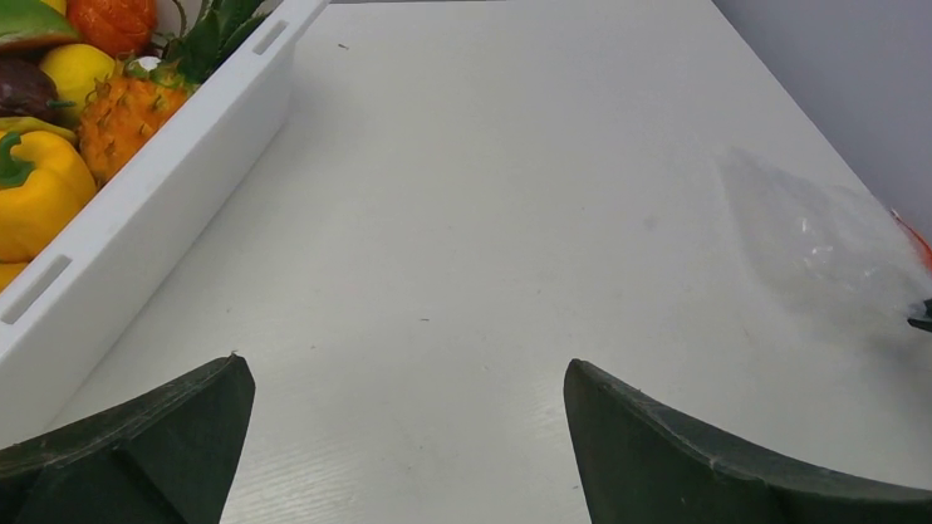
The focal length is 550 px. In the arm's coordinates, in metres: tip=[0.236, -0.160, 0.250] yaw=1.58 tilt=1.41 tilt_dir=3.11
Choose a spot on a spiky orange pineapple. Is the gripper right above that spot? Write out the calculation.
Spiky orange pineapple: pixel (151, 84)
Spot straight below the gripper: (341, 511)
Offset right in the image ≈ -0.150 m
Offset up in the image ≈ 0.236 m
Image right, in the arm's axes = (cos(yaw), sin(yaw)) = (cos(1.58), sin(1.58)) = (-0.009, 1.000)
Image up, in the arm's axes = (-sin(yaw), cos(yaw)) = (-1.000, -0.009)
Move = offset right × image right + offset up × image up = -0.150 × (-0.009, 1.000) + 0.236 × (-1.000, -0.009) = (-0.235, -0.152) m
New position = tip + move = (0.236, -0.160) + (-0.235, -0.152) = (0.001, -0.312) m
Length of the move = √((-0.235)² + (-0.152)²) = 0.280 m
Lined up (within 0.02 m)? 0.280 ≥ 0.02, so no
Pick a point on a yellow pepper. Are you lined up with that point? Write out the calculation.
Yellow pepper: pixel (18, 187)
Spot straight below the gripper: (341, 511)
Offset right in the image ≈ -0.203 m
Offset up in the image ≈ 0.150 m
Image right, in the arm's axes = (cos(yaw), sin(yaw)) = (cos(1.58), sin(1.58)) = (-0.009, 1.000)
Image up, in the arm's axes = (-sin(yaw), cos(yaw)) = (-1.000, -0.009)
Move = offset right × image right + offset up × image up = -0.203 × (-0.009, 1.000) + 0.150 × (-1.000, -0.009) = (-0.148, -0.204) m
New position = tip + move = (0.236, -0.160) + (-0.148, -0.204) = (0.088, -0.364) m
Length of the move = √((-0.148)² + (-0.204)²) = 0.252 m
Lined up (within 0.02 m)? 0.252 ≥ 0.02, so no
